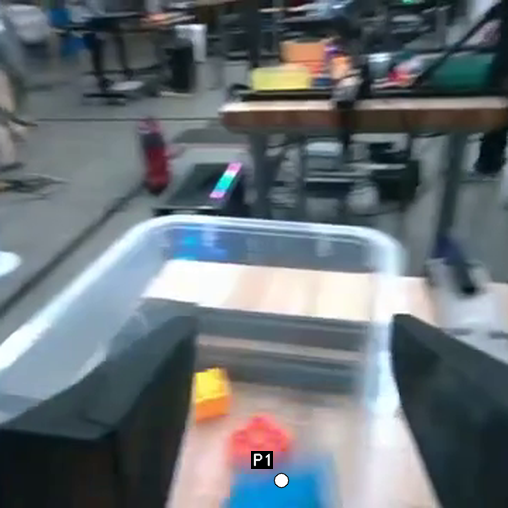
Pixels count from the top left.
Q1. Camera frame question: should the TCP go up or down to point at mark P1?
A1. Shift down.

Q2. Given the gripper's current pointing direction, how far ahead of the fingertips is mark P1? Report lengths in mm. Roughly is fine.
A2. About 143 mm along the axis.

